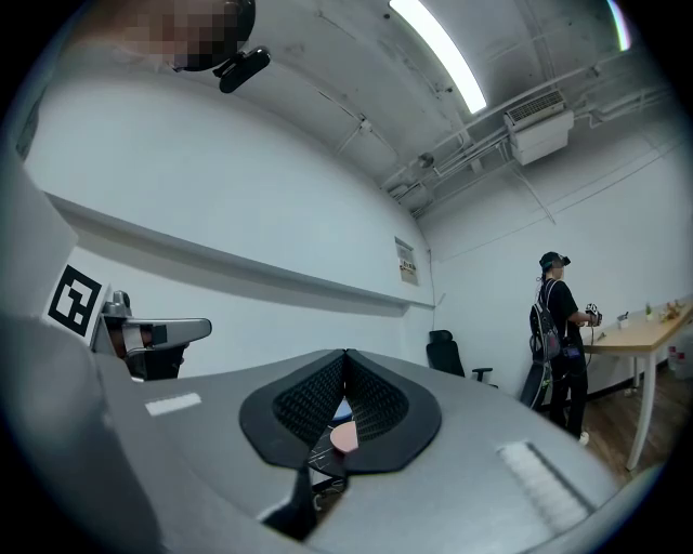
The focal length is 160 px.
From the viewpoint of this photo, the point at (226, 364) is 59.9 centimeters away.
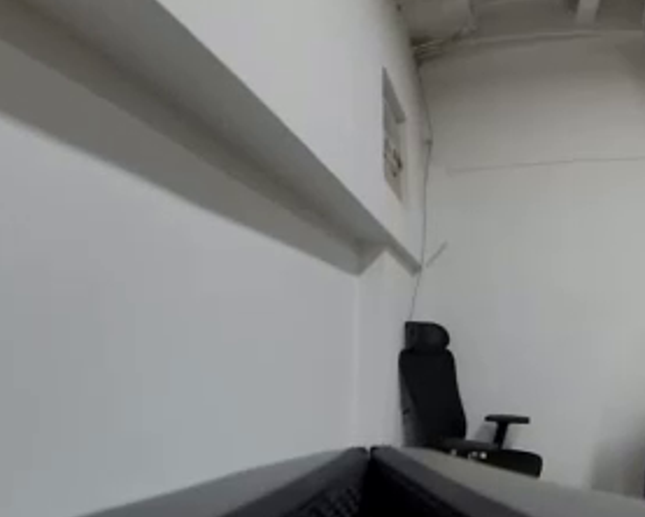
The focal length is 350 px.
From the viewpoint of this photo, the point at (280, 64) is 63.2 centimeters away.
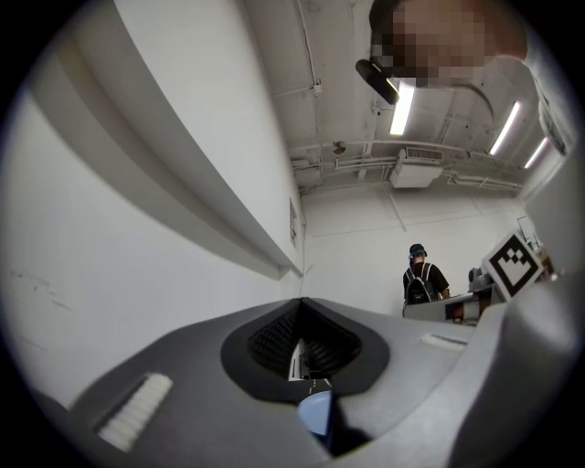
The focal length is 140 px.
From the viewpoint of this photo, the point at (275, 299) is 112.5 centimeters away.
